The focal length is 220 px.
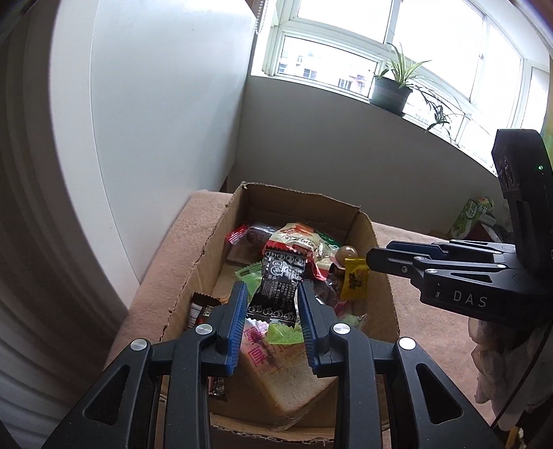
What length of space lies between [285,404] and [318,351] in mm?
84

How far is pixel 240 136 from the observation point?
0.711 m

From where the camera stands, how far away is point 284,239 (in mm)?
232

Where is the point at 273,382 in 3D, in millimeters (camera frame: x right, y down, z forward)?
(-1, 109, 124)

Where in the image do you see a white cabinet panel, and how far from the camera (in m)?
[152, 119], 0.179 m

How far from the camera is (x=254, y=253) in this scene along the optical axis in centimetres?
25.9

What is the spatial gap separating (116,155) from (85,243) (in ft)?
0.247

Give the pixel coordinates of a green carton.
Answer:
[469,215]

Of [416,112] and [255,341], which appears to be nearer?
[255,341]

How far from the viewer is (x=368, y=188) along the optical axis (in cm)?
80.9

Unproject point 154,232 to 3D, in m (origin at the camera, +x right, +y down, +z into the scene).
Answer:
(-0.151, 0.009, 0.242)

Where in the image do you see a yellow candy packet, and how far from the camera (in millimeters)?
(355, 279), 202 millimeters

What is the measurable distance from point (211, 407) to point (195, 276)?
110mm

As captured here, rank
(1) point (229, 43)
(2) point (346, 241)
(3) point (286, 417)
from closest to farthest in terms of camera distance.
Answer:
1. (3) point (286, 417)
2. (2) point (346, 241)
3. (1) point (229, 43)

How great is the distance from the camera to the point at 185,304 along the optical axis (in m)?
0.144

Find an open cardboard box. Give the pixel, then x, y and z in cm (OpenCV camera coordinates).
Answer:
(380, 308), at (9.8, 7.8, 17.8)

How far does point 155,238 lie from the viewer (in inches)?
9.68

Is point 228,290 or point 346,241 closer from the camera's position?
point 228,290

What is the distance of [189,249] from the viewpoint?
10.22 inches

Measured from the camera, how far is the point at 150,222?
0.227m

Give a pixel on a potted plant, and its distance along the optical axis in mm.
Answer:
(391, 90), 577 mm

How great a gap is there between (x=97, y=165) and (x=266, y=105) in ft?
2.101
